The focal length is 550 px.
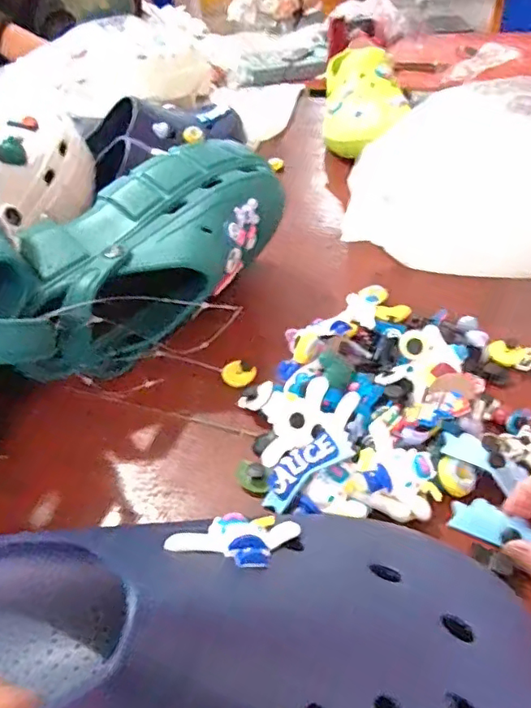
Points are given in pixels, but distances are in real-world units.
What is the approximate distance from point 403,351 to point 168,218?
19.5 cm

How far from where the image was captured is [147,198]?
41.1 cm

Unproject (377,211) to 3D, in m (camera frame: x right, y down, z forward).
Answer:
(0.100, -0.127, 0.489)

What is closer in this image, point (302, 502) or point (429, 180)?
point (302, 502)

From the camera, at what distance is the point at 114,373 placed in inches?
16.49

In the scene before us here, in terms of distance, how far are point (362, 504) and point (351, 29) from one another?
1.994 meters

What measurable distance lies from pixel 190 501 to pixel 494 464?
0.596 feet

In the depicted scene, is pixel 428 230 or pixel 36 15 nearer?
pixel 428 230

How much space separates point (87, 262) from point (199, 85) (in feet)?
1.987

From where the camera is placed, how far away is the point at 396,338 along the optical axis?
1.299 feet

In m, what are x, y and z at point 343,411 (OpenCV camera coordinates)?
(0.047, 0.035, 0.334)

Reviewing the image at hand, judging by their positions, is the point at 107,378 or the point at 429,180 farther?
the point at 429,180

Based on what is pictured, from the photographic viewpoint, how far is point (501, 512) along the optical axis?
299mm

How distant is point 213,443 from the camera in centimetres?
37.3

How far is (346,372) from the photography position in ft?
1.276

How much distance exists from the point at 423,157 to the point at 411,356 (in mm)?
196

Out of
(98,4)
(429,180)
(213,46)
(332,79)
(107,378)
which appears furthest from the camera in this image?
(213,46)

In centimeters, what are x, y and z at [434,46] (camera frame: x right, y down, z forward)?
(62.9, -114.2, 204.0)

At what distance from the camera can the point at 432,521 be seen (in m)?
0.309

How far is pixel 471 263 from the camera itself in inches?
19.09

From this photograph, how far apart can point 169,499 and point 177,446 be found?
0.040 meters

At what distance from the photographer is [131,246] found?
38.6 cm

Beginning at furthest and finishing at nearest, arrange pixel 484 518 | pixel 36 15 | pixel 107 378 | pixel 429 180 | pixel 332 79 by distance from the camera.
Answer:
pixel 36 15, pixel 332 79, pixel 429 180, pixel 107 378, pixel 484 518
